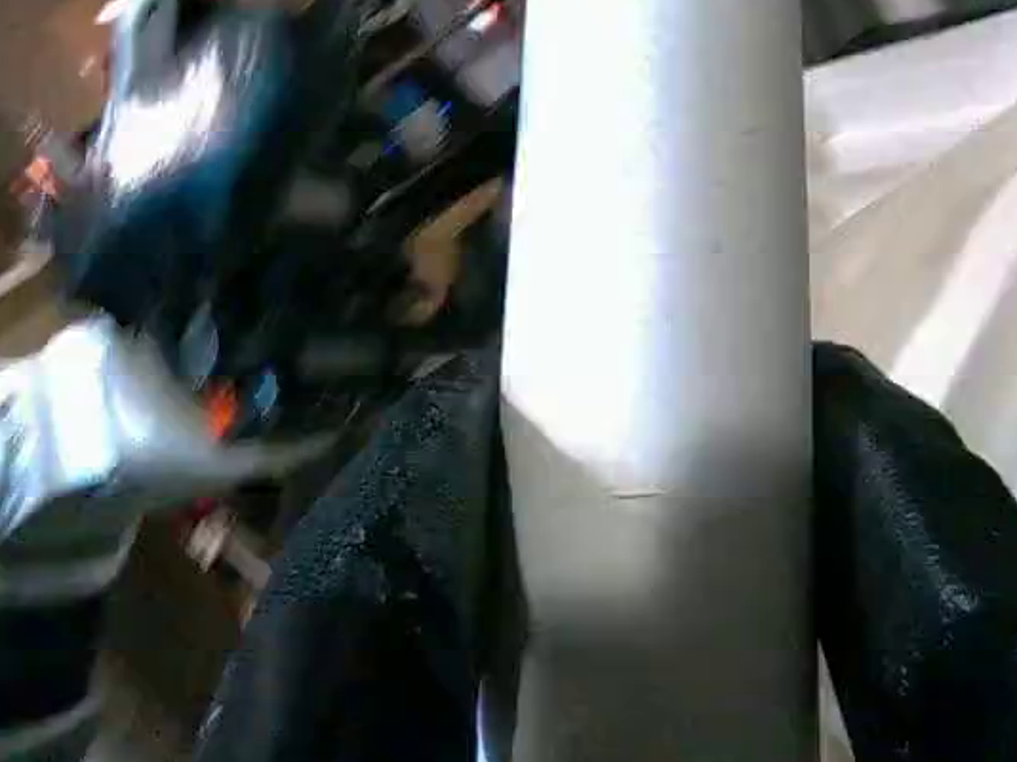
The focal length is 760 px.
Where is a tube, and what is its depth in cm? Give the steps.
Pixel: (654, 240)
Edge pixels: (507, 317), (806, 312)
Size in pixels = √((806 − 507)² + (317 − 312)²) = 299 px
True size ≈ 3.6 cm
Distance from the camera = focal length × true size ÷ size in pixels = 760 × 3.6 ÷ 299 = 9.2 cm
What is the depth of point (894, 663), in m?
0.07
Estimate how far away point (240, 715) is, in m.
0.06
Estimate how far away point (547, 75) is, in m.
0.10
